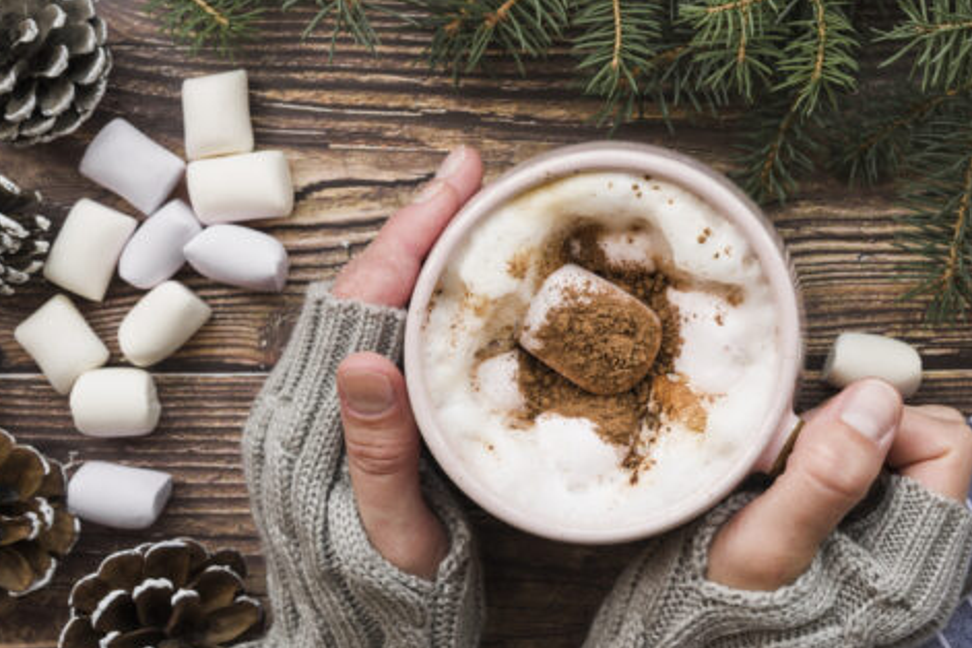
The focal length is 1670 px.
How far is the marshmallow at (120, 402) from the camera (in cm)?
54.0
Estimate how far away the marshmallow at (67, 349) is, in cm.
53.9
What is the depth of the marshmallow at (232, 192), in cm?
53.9
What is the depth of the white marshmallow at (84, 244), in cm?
53.9
